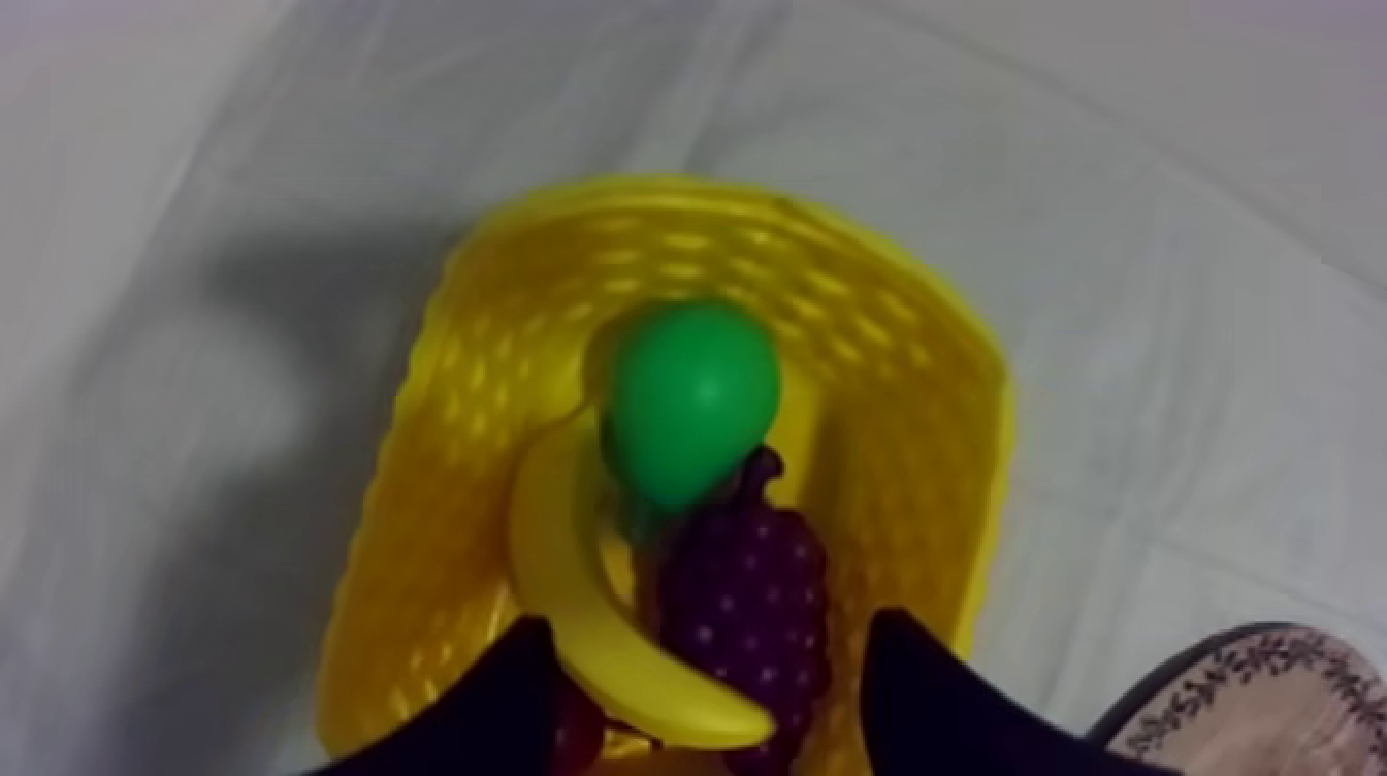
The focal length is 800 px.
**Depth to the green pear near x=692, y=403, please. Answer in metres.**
The estimated depth of the green pear near x=692, y=403 from the camera is 0.273 m.

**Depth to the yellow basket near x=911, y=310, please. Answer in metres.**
The estimated depth of the yellow basket near x=911, y=310 from the camera is 0.259 m.

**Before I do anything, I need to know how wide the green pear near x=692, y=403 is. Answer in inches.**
The green pear near x=692, y=403 measures 2.4 in across.

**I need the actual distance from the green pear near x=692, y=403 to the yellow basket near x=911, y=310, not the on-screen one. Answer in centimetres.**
From the green pear near x=692, y=403 to the yellow basket near x=911, y=310 it is 8.0 cm.

